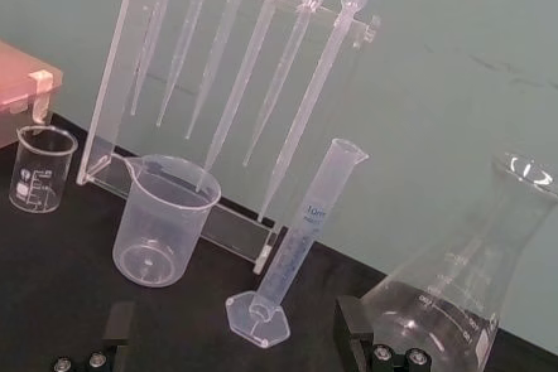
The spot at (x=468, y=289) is 8.0 cm above the table.
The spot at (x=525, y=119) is 11.5 cm above the table.
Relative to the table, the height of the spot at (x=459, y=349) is 4.8 cm.
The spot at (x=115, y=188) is 0.0 cm above the table.
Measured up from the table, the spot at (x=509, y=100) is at 12.8 cm.
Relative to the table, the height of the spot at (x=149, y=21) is 12.9 cm.
